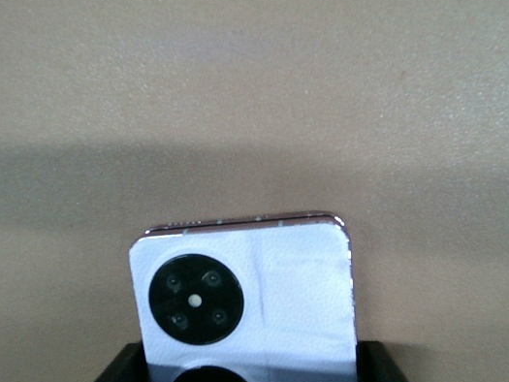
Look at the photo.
pointing at the phone: required horizontal and vertical move
=> 0.1 cm to the left and 3.7 cm up, then it's aligned.
